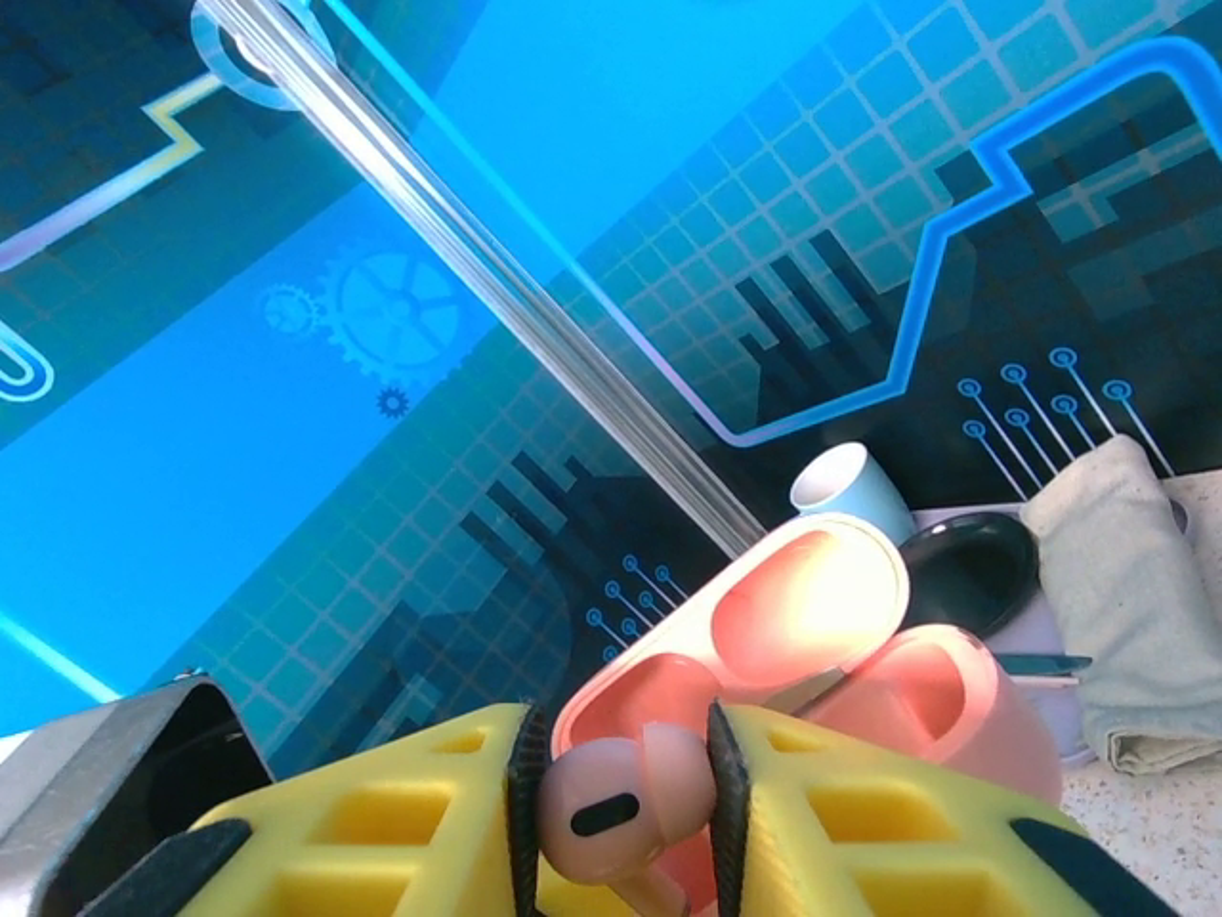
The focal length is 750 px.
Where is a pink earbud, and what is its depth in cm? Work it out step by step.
Pixel: (621, 801)
Endpoints: (541, 792), (699, 830)
Size in the image = √((699 - 541)² + (830 - 792)²) = 163 px
Actual size ≈ 1.8 cm
Distance = focal length × actual size / size in the image = 750 × 1.8 / 163 = 8.3 cm
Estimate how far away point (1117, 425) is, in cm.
54.7
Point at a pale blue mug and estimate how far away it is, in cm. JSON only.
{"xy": [846, 482], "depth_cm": 69.2}
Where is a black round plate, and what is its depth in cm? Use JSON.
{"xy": [974, 564], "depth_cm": 60.9}
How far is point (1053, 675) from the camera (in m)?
0.481
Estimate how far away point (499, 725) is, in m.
0.082
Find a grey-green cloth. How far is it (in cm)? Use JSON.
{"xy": [1127, 593], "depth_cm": 46.9}
